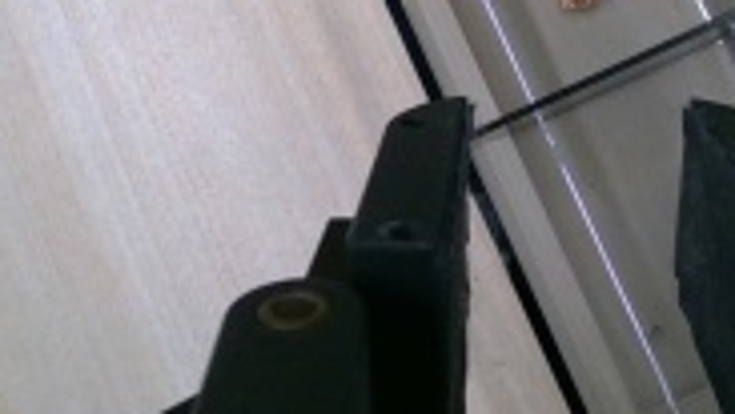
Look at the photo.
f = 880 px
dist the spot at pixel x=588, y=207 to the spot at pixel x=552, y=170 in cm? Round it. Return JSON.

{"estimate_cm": 1}

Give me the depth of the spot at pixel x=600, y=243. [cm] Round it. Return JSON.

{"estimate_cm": 17}

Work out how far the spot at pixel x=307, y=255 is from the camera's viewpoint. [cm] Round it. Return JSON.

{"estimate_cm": 18}

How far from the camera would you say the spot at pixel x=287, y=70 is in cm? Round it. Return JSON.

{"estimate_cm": 18}

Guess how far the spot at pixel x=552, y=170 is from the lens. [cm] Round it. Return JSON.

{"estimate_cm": 17}

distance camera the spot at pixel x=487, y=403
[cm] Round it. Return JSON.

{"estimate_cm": 17}

